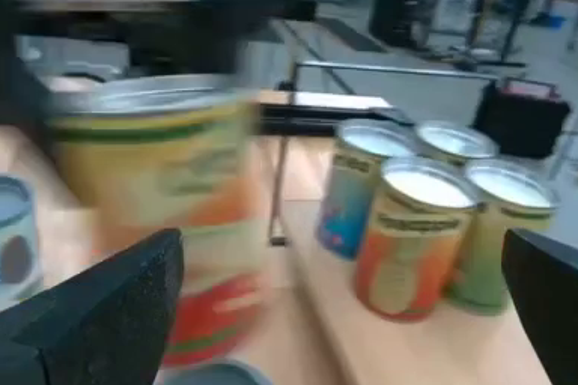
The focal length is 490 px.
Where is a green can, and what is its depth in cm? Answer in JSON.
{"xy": [521, 202], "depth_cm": 32.5}
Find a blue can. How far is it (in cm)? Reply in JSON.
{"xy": [374, 142], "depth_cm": 37.5}
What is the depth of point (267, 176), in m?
0.584
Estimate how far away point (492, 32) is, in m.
4.619
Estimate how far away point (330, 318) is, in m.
0.343
